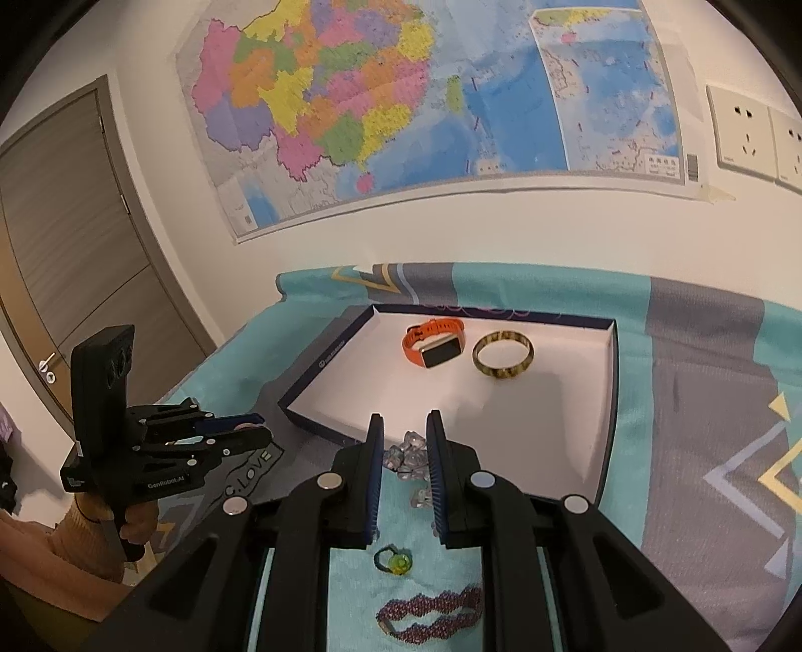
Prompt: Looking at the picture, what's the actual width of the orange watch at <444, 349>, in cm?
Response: It's about 6.6 cm across.

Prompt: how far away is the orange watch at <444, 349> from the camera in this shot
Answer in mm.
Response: Its depth is about 308 mm.

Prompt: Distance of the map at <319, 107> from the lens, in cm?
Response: Somewhere near 33.9 cm.

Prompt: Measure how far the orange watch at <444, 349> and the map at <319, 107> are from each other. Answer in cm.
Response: It's about 39.3 cm.

